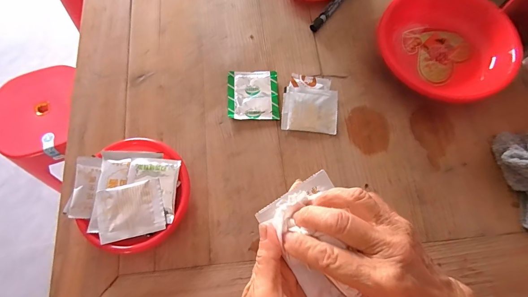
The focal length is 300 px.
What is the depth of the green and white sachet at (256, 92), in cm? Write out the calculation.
Edges: (227, 95), (278, 95)
Physical span ~ 7.6 cm
Span in pixels = 278 - 227 = 51 px
Depth = focal length * physical span / span in pixels = 300 * 7.6 / 51 = 44.7 cm
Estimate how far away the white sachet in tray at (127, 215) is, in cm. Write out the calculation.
Edges: (97, 219), (163, 203)
Physical span ~ 8.3 cm
Span in pixels = sqrt((163 - 97)**2 + (219 - 203)**2) = 68 px
Depth = focal length * physical span / span in pixels = 300 * 8.3 / 68 = 36.6 cm
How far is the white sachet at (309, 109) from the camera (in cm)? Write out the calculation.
Edges: (281, 112), (337, 112)
Physical span ~ 8.0 cm
Span in pixels = 337 - 281 = 56 px
Depth = focal length * physical span / span in pixels = 300 * 8.0 / 56 = 42.9 cm
